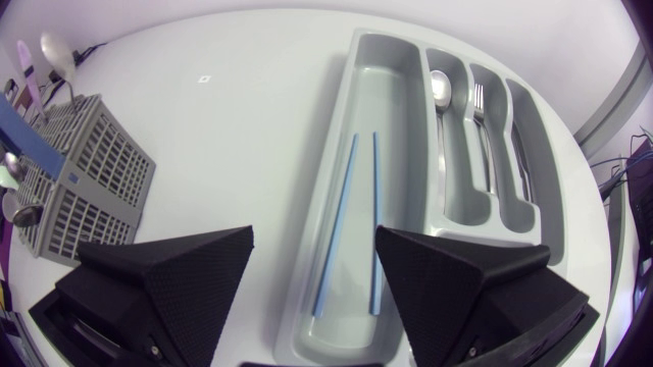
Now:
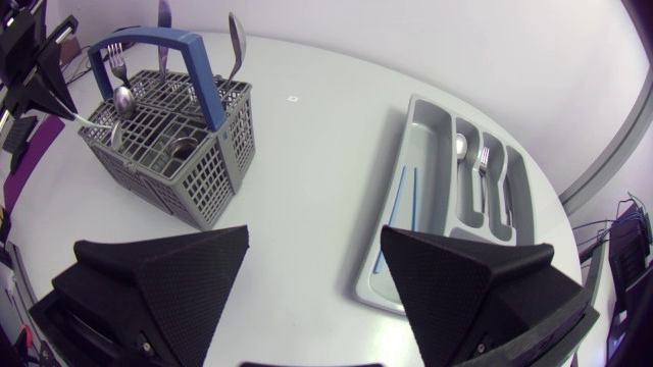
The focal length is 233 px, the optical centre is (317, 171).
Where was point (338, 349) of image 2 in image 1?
out of view
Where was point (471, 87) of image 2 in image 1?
[444, 13]
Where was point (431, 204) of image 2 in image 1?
[403, 188]
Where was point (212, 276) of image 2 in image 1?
on the gripper
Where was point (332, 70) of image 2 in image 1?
[257, 30]
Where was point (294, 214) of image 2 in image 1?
hidden
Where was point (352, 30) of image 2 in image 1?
out of view
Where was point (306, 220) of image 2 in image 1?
hidden
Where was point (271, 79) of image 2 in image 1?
[185, 62]
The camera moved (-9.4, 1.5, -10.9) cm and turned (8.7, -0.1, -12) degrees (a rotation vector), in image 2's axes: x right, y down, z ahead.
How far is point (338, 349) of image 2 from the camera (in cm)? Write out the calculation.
Match in image 1: out of view, so can't triangulate
Depth by eye ~ 19.3 cm
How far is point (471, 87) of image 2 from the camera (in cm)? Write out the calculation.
Match in image 1: (444, 13)
Lens distortion: too large to triangulate
Depth by eye ~ 50.7 cm
